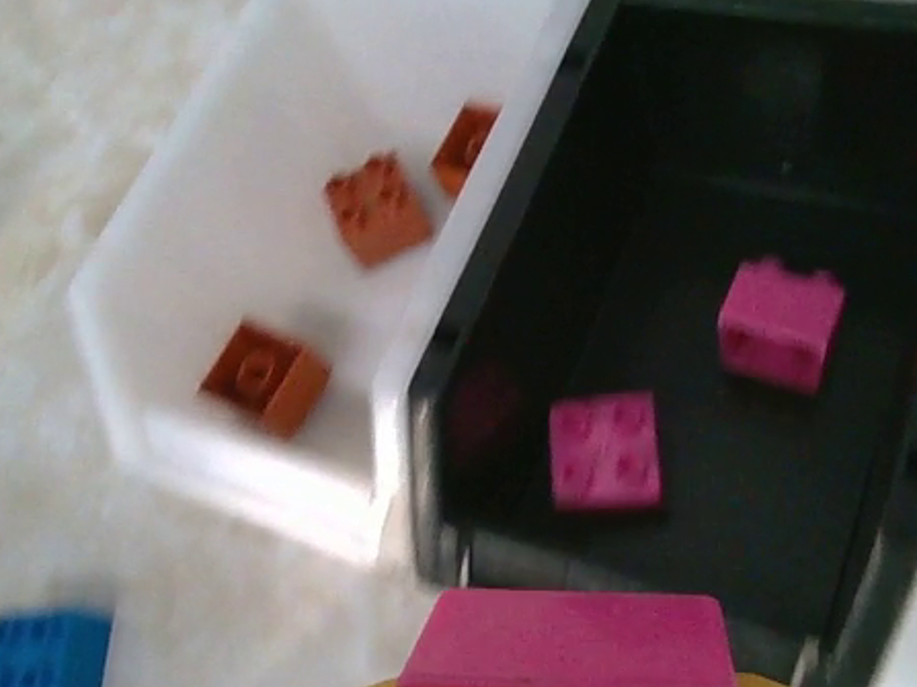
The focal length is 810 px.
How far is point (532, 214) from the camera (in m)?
0.213
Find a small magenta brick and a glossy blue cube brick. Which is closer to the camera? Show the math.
Small magenta brick: pixel (778, 318), depth ≈ 23.0 cm
Glossy blue cube brick: pixel (40, 685), depth ≈ 25.5 cm
Compare the depths: 23.0 < 25.5
Closer: small magenta brick
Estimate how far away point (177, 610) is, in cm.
28.1
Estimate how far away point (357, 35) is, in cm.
28.5
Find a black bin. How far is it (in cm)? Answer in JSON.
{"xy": [719, 128], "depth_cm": 26.0}
